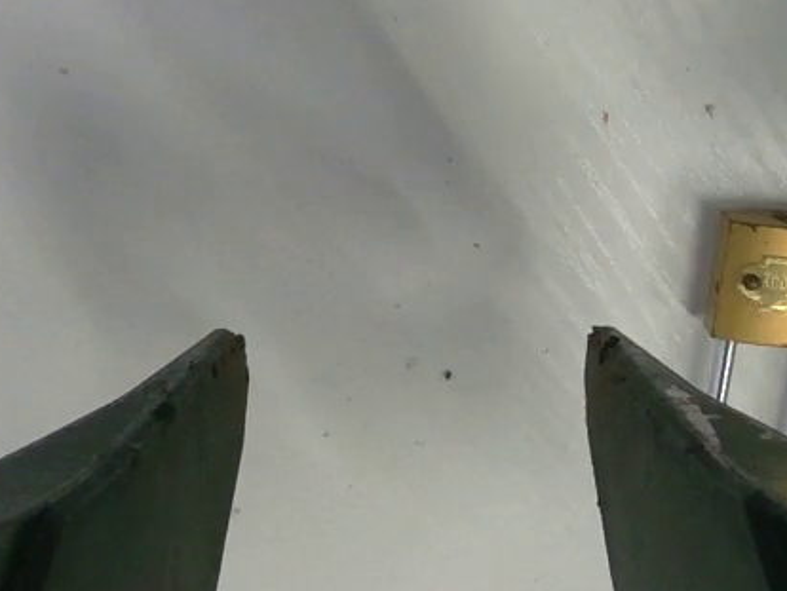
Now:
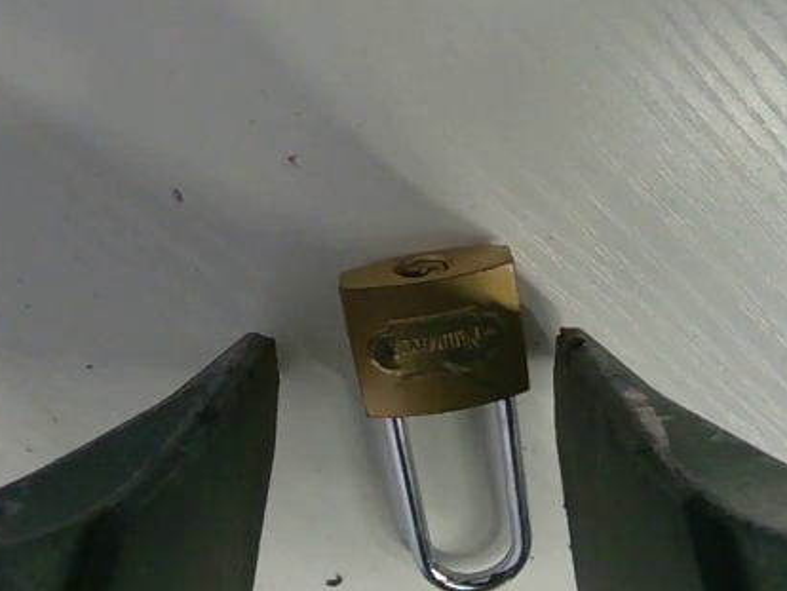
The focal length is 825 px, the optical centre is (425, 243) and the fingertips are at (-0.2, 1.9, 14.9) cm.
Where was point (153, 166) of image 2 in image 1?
[591, 90]
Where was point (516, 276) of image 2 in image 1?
out of view
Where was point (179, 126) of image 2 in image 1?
[626, 60]
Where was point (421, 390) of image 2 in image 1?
[770, 322]
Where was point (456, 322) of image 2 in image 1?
out of view
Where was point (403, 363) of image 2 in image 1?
[767, 295]
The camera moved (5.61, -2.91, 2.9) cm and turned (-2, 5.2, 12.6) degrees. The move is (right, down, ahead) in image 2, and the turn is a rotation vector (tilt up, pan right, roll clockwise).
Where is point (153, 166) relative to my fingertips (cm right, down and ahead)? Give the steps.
Same point in image 1: (591, 90)
Lens distortion: small
With the camera's turn undone = (591, 90) rotated by (2, -5.2, -12.6) degrees = (476, 38)
Parallax in x = 476 - 153 = 323 px
Pixels from centre = 476 - 425 = 51 px
Depth = (focal length * move right - pixels from centre * move ahead) / parallax = (825 * 5.61 - 51 * 2.9) / 323 = (4628.25 - 147.9) / 323 = 4480.35 / 323 = 13.9 cm
Right of the camera = (x - centre x) * depth / focal length = (153 - 425) * 13.9 / 825 = -4.6 cm
Down from the camera = (y - centre y) * depth / focal length = (166 - 243) * 13.9 / 825 = -1.3 cm
Offset = (right, down, depth) - fingertips = (-4.6, -1.3, 13.9) - (-0.2, 1.9, 14.9) = (-4.4, -3.2, -1.0) cm
Is that point where the fingertips would close? no
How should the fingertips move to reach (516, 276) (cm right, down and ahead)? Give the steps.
Same point in image 1: out of view, so can't triangulate
Depth ~ 13.8 cm
Right of the camera = (x - centre x) * depth / focal length = (516 - 425) * 13.8 / 825 = 1.5 cm
Down from the camera = (y - centre y) * depth / focal length = (276 - 243) * 13.8 / 825 = 0.6 cm
Offset = (right, down, depth) - fingertips = (1.5, 0.6, 13.8) - (-0.2, 1.9, 14.9) = (1.7, -1.3, -1.1) cm
Is that point where the fingertips would close? maybe
